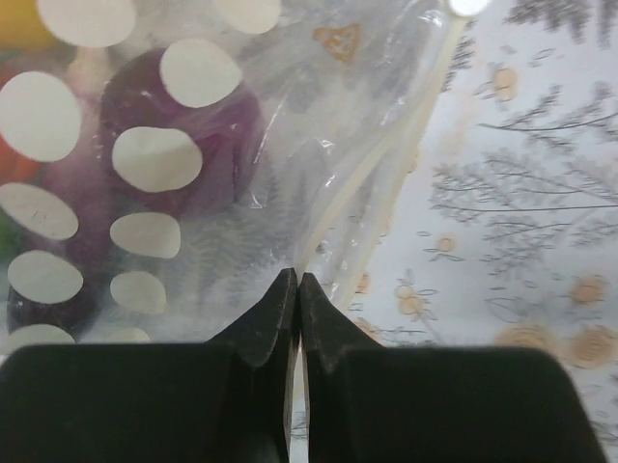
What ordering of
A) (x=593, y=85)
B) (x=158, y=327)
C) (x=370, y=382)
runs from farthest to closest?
(x=158, y=327) → (x=593, y=85) → (x=370, y=382)

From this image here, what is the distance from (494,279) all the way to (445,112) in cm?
10.1

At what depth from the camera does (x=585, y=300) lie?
0.730 ft

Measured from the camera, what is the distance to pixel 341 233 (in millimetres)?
220

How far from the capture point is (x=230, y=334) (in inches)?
3.42

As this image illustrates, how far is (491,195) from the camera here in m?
0.211

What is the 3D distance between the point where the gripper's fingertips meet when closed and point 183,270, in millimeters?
107

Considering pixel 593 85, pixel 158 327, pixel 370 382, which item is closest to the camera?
pixel 370 382

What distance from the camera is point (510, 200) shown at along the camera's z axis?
211mm

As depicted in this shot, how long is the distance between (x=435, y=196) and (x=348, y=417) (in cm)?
19.6

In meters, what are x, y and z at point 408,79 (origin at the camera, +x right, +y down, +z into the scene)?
(0.057, -0.082, 0.199)

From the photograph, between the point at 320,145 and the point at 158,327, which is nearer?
the point at 320,145

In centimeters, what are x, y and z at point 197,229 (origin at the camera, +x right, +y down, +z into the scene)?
(-6.1, -0.4, 22.4)

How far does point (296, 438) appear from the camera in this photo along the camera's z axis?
24.7 cm

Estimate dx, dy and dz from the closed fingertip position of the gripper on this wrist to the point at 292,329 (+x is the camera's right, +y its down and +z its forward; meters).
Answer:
(-0.001, 0.006, -0.054)

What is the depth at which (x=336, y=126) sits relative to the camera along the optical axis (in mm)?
206

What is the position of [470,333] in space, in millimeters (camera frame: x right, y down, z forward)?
(104, 60, 231)

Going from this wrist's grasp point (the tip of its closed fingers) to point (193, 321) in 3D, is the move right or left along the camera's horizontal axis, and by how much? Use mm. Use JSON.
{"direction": "left", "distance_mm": 67}

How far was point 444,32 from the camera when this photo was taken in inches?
7.57

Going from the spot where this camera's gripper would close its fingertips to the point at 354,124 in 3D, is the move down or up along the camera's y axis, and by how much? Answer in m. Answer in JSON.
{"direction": "up", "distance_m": 0.078}

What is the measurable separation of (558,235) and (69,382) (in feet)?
0.813

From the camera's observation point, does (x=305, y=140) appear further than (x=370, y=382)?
Yes

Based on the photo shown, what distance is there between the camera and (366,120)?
205 mm

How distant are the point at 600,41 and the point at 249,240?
21.1 cm

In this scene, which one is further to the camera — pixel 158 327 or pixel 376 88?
pixel 158 327

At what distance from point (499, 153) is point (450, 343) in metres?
0.116

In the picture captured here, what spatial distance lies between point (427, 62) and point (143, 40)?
0.489ft
